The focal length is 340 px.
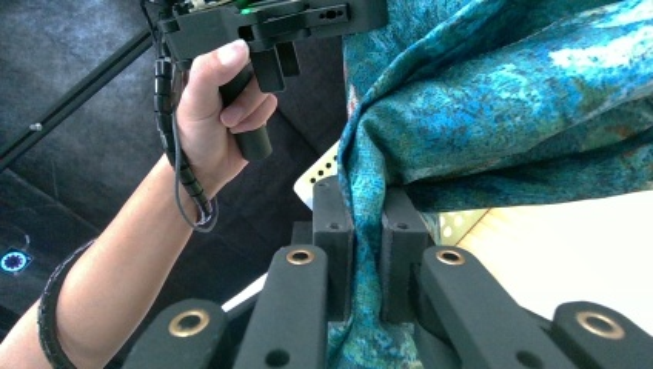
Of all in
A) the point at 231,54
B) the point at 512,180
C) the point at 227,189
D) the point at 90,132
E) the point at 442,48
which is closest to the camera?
the point at 442,48

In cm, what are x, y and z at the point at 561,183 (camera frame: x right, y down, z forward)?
(7.9, 0.0, 11.2)

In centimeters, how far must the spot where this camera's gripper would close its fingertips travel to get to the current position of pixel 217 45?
14.3

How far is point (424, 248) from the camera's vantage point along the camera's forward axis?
7.8 cm

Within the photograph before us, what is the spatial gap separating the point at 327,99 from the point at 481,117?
1.170m

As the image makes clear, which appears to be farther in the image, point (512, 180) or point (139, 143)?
point (139, 143)

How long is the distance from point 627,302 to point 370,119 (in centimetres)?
23.2

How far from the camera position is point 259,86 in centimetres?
22.3

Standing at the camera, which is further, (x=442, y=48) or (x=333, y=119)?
(x=333, y=119)

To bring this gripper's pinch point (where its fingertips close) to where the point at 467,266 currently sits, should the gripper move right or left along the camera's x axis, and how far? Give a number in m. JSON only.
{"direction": "right", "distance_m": 0.020}

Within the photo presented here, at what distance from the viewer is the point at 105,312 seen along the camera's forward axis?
0.913 feet

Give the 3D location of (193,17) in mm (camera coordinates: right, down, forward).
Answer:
(-77, -97, 193)

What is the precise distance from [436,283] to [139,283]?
289 millimetres

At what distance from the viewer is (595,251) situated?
0.795ft

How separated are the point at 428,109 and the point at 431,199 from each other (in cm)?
4.8

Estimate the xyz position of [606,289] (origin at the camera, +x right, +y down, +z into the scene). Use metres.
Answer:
(0.187, 0.071, 0.222)

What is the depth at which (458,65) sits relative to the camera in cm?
9.8

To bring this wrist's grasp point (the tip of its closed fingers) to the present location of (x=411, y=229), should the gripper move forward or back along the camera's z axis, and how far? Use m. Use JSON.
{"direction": "back", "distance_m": 0.035}

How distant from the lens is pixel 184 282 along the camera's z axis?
1.212 m

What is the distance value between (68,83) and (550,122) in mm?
1170

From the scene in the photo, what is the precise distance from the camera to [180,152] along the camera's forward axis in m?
0.249

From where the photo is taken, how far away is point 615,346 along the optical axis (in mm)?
50

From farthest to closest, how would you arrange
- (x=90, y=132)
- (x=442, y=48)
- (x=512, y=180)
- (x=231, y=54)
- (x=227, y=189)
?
(x=227, y=189) → (x=90, y=132) → (x=231, y=54) → (x=512, y=180) → (x=442, y=48)

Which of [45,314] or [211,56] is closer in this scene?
[211,56]

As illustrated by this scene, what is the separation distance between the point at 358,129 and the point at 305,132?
3.770 ft

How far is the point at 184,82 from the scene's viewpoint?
23.0cm

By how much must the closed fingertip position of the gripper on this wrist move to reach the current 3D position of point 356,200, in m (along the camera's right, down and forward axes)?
(-0.001, -0.002, -0.024)
